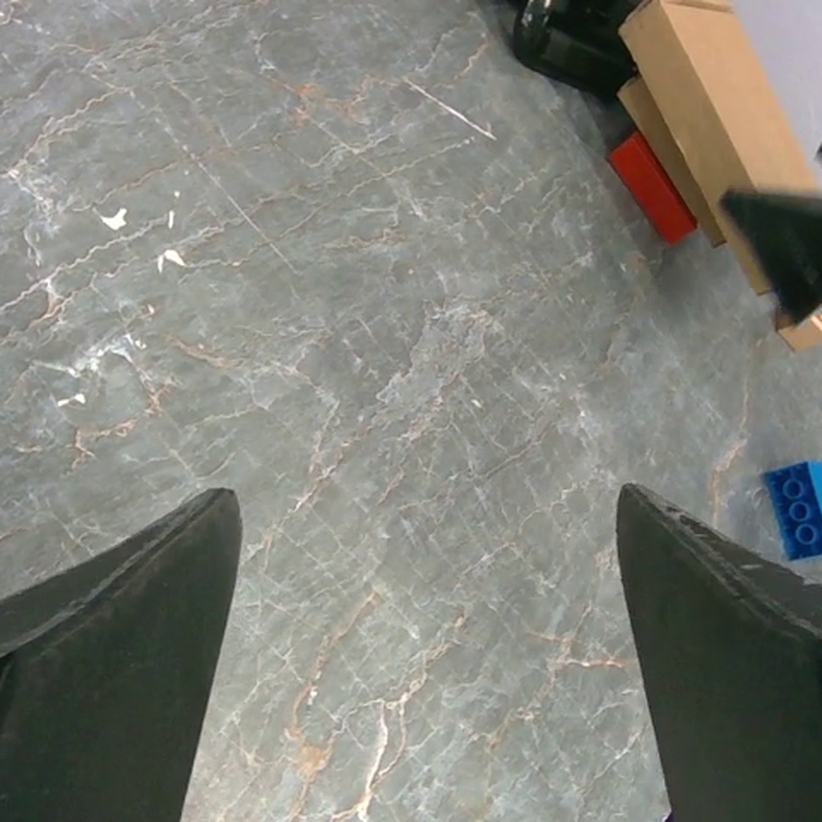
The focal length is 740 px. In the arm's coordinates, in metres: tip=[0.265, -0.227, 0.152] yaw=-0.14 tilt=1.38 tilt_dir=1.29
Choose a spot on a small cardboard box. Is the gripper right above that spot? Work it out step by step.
Small cardboard box: at (687, 41)
Going straight down, the gripper lands at: (185, 616)
Error right in the picture ≈ 0.239 m
Error up in the picture ≈ 0.367 m
Picture right, in the arm's axes = (cos(yaw), sin(yaw)) = (cos(-0.14), sin(-0.14)) = (0.990, -0.140)
Picture up, in the arm's axes = (-sin(yaw), cos(yaw)) = (0.140, 0.990)
Move = error right × picture right + error up × picture up = 0.239 × (0.990, -0.140) + 0.367 × (0.140, 0.990) = (0.288, 0.330) m
Target = tip + move = (0.265, -0.227) + (0.288, 0.330) = (0.553, 0.103) m
Length of the move = √(0.288² + 0.330²) = 0.438 m
Lined up (within 0.02 m)? 0.438 ≥ 0.02, so no
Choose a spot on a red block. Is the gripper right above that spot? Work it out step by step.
Red block: at (632, 158)
Going straight down, the gripper lands at: (185, 616)
Error right in the picture ≈ 0.266 m
Error up in the picture ≈ 0.341 m
Picture right, in the arm's axes = (cos(yaw), sin(yaw)) = (cos(-0.14), sin(-0.14)) = (0.990, -0.140)
Picture up, in the arm's axes = (-sin(yaw), cos(yaw)) = (0.140, 0.990)
Move = error right × picture right + error up × picture up = 0.266 × (0.990, -0.140) + 0.341 × (0.140, 0.990) = (0.311, 0.300) m
Target = tip + move = (0.265, -0.227) + (0.311, 0.300) = (0.576, 0.073) m
Length of the move = √(0.311² + 0.300²) = 0.432 m
Lined up (within 0.02 m)? 0.432 ≥ 0.02, so no
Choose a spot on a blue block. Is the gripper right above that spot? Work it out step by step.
Blue block: at (814, 492)
Going straight down, the gripper lands at: (185, 616)
Error right in the picture ≈ 0.410 m
Error up in the picture ≈ 0.119 m
Picture right, in the arm's axes = (cos(yaw), sin(yaw)) = (cos(-0.14), sin(-0.14)) = (0.990, -0.140)
Picture up, in the arm's axes = (-sin(yaw), cos(yaw)) = (0.140, 0.990)
Move = error right × picture right + error up × picture up = 0.410 × (0.990, -0.140) + 0.119 × (0.140, 0.990) = (0.423, 0.060) m
Target = tip + move = (0.265, -0.227) + (0.423, 0.060) = (0.688, -0.167) m
Length of the move = √(0.423² + 0.060²) = 0.427 m
Lined up (within 0.02 m)? 0.427 ≥ 0.02, so no
